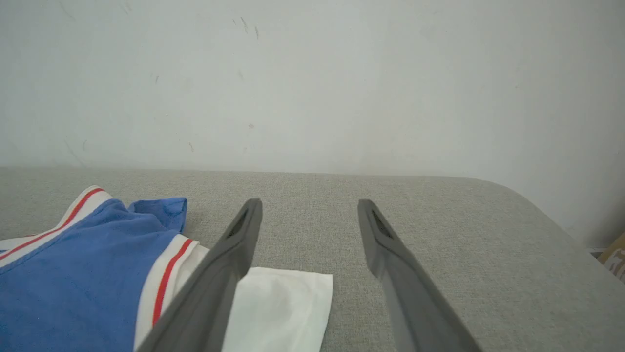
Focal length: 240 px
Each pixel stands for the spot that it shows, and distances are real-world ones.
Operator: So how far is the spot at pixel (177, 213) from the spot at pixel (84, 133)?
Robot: 40.4 centimetres.
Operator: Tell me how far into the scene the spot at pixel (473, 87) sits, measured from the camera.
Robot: 40.5 centimetres.
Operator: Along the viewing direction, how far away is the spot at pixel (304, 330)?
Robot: 17.3 centimetres.
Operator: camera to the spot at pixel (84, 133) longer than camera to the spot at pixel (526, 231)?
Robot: Yes.
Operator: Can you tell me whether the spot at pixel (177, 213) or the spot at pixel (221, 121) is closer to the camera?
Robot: The spot at pixel (177, 213).
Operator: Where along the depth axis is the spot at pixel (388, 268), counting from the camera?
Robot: 7.6 centimetres.
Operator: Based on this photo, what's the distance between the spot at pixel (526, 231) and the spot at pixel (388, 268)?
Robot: 32.6 centimetres.
